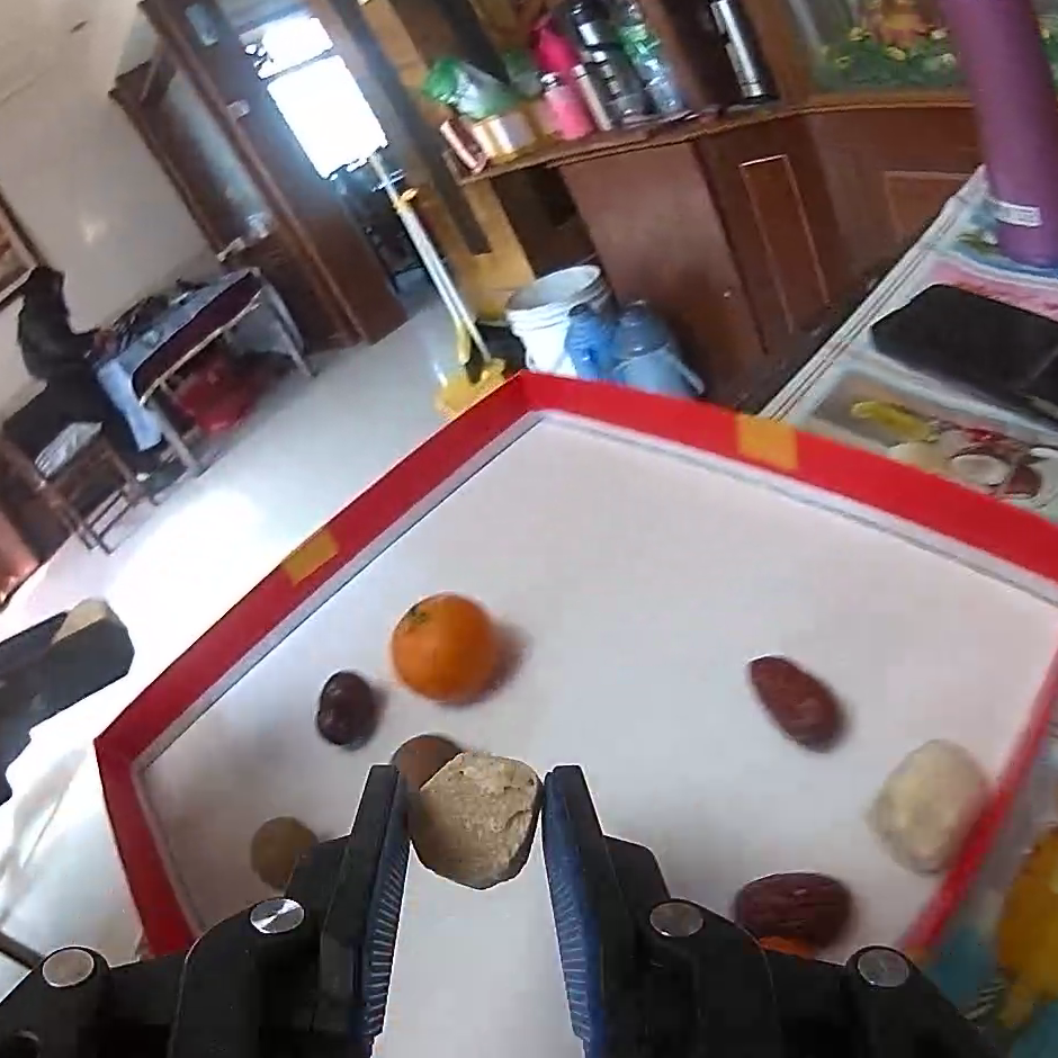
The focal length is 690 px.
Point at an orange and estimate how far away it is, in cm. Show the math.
Location: (445, 645)
Edge pixels: (391, 648), (499, 648)
Size in pixels = 499 − 391 = 108 px
Physical size ≈ 3.4 cm
Depth = focal length × physical size / size in pixels = 690 × 3.4 / 108 = 21.7 cm
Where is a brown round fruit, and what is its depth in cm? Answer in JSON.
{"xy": [281, 843], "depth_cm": 19.3}
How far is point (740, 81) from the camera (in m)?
1.087
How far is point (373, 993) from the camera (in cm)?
7.2
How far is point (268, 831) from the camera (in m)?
0.195
